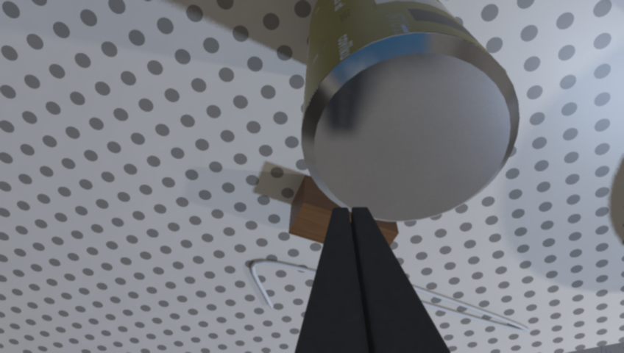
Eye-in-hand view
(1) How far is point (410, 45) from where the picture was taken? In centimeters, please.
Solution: 11.3 cm
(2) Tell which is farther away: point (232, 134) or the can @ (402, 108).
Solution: Point (232, 134)
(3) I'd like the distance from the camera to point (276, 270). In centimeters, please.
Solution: 33.7 cm
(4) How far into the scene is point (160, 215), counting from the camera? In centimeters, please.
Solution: 30.6 cm
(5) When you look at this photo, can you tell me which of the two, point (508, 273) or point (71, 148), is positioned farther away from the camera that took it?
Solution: Point (508, 273)
